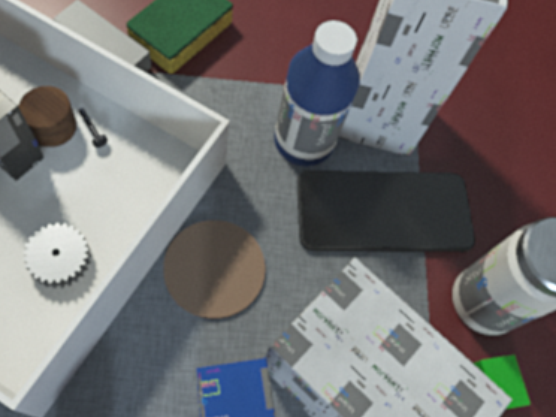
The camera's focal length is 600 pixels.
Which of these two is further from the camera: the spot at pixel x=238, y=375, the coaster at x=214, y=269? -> coaster at x=214, y=269
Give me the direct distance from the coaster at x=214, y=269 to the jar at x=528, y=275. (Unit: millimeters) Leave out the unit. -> 243
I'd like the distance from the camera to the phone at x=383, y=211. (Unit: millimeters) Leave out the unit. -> 547
